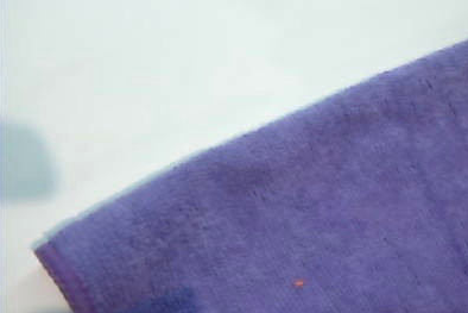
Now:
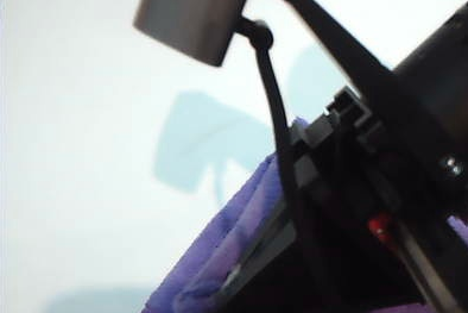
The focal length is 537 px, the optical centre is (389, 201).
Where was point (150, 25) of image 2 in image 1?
moved
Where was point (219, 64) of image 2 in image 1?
moved
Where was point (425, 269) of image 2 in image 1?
moved
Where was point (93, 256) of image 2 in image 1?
out of view
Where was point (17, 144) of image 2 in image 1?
out of view
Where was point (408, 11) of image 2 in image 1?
out of view
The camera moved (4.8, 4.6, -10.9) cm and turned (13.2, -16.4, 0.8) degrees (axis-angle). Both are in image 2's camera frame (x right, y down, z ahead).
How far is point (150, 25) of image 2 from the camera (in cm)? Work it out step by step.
Same point in image 1: it moved, so can't triangulate
Depth: about 15.1 cm
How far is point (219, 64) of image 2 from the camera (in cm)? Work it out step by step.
Same point in image 1: it moved, so can't triangulate
Depth: about 15.6 cm
